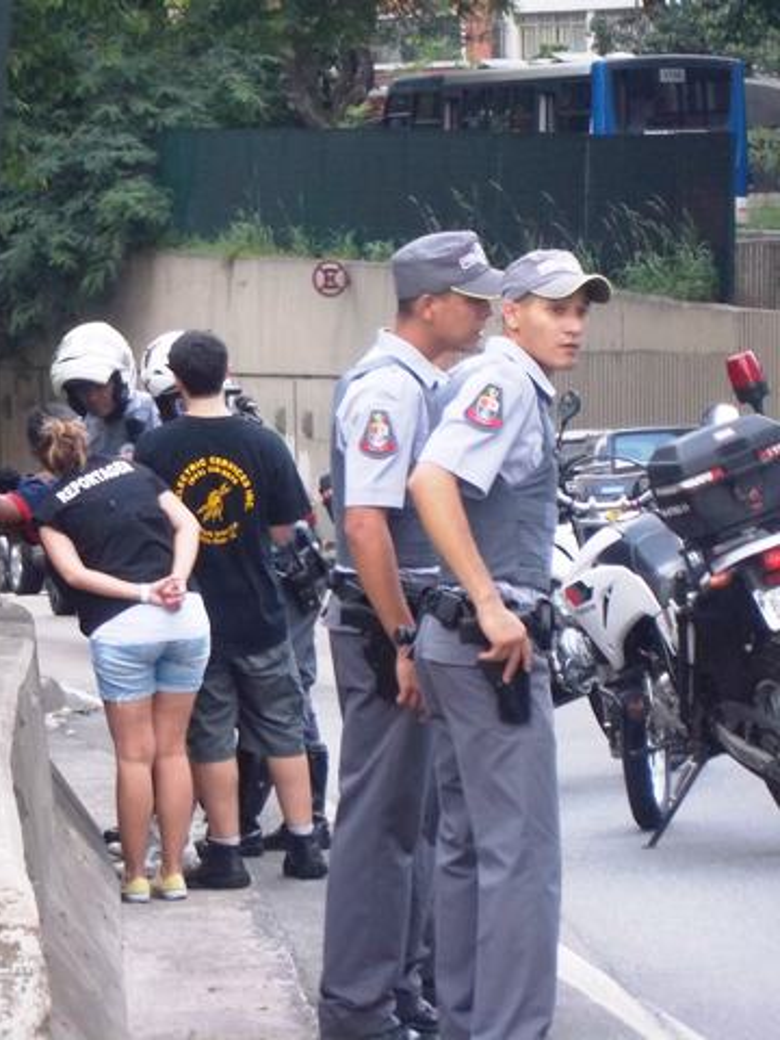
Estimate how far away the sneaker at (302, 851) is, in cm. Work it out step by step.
Opposite edges: (311, 829), (311, 880)
Physical size parallel to the image plane ≈ 16.3 cm
Size in the image = 880 − 829 = 51 px
Focal length ≈ 5580 px
Distance = focal length × physical size / size in the image = 5580 × 16.3 / 51 = 1783.4 cm
